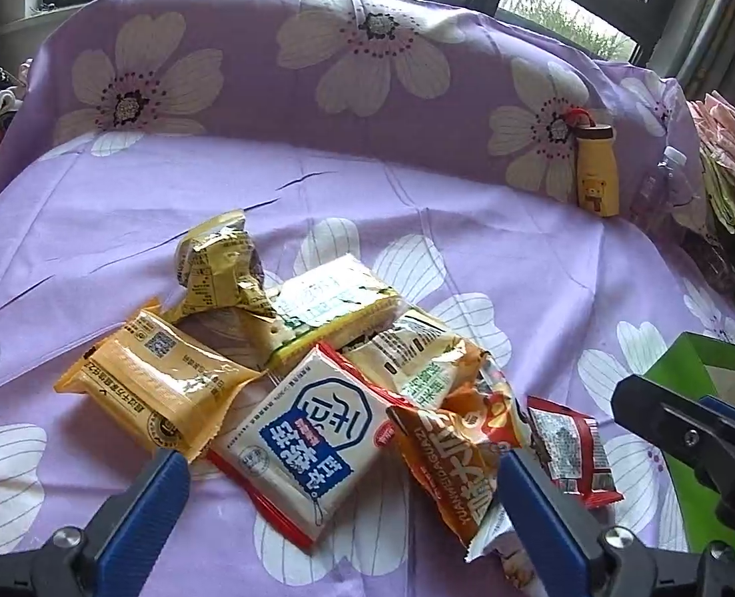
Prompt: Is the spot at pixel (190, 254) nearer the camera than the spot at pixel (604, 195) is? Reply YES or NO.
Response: YES.

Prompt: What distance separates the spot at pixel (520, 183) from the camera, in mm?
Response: 554 mm.

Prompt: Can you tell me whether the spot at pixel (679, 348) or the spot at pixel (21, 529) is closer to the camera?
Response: The spot at pixel (21, 529).

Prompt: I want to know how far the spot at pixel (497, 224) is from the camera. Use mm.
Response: 426 mm.

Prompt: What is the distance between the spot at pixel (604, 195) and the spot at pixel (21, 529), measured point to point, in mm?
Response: 734 mm.

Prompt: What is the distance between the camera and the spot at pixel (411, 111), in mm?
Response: 495 mm.

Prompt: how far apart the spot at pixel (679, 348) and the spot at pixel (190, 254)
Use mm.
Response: 370 mm.

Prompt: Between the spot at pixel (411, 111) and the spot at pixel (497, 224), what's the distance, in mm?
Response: 196 mm.

